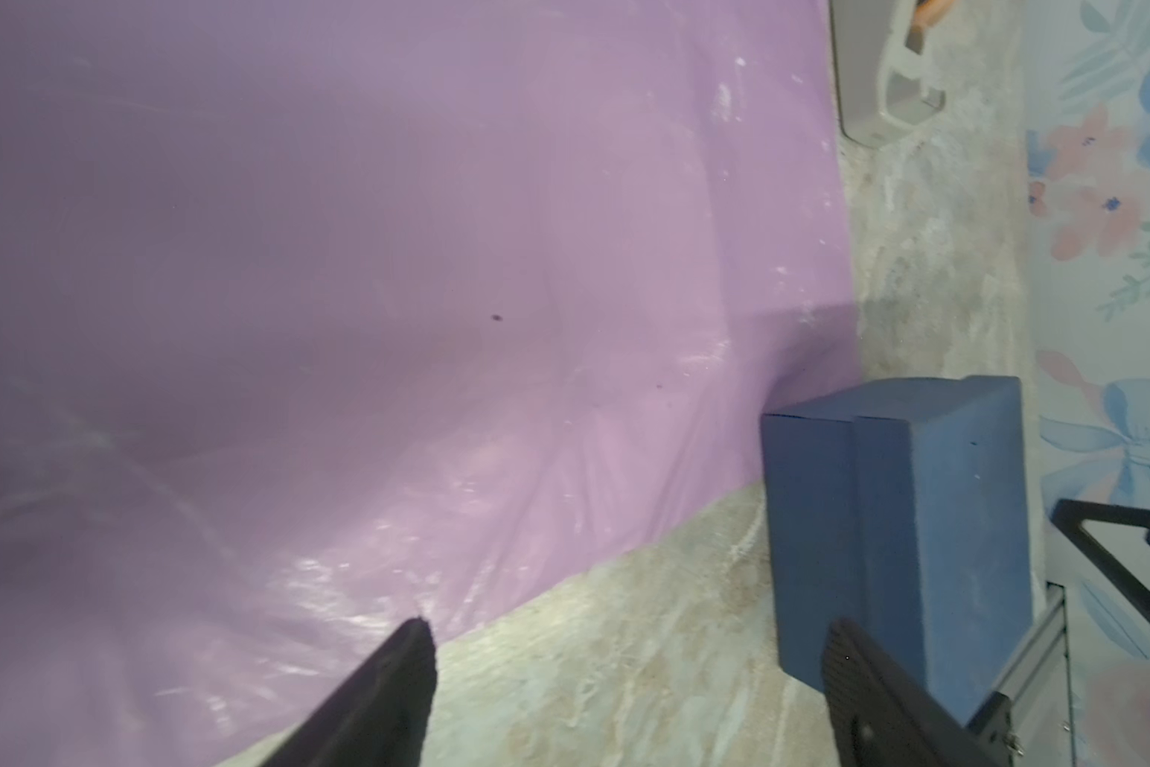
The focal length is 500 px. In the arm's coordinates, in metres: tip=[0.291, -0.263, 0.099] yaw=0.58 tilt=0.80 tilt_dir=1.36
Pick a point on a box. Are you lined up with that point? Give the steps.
Box: pixel (898, 517)
Where the gripper would land, going straight down: (469, 538)
Offset right in the picture ≈ 0.153 m
Offset up in the picture ≈ -0.004 m
Picture right, in the arm's axes = (cos(yaw), sin(yaw)) = (cos(0.58), sin(0.58)) = (0.836, 0.548)
Picture up, in the arm's axes = (-sin(yaw), cos(yaw)) = (-0.548, 0.836)
Move = offset right · picture right + offset up · picture up = 0.153 · (0.836, 0.548) + (-0.004) · (-0.548, 0.836) = (0.130, 0.081) m
New position = tip + move = (0.291, -0.263) + (0.130, 0.081) = (0.421, -0.182) m
Distance to move = √(0.130² + 0.081²) = 0.153 m
Lined up (within 0.02 m)? 0.153 ≥ 0.02, so no
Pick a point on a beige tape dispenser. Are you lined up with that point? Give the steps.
Beige tape dispenser: pixel (883, 30)
Where the gripper would land, going straight down: (469, 538)
Offset right in the picture ≈ 0.218 m
Offset up in the picture ≈ 0.234 m
Picture right, in the arm's axes = (cos(yaw), sin(yaw)) = (cos(0.58), sin(0.58)) = (0.836, 0.548)
Picture up, in the arm's axes = (-sin(yaw), cos(yaw)) = (-0.548, 0.836)
Move = offset right · picture right + offset up · picture up = 0.218 · (0.836, 0.548) + 0.234 · (-0.548, 0.836) = (0.054, 0.315) m
New position = tip + move = (0.291, -0.263) + (0.054, 0.315) = (0.345, 0.052) m
Distance to move = √(0.054² + 0.315²) = 0.320 m
Lined up (within 0.02 m)? 0.320 ≥ 0.02, so no
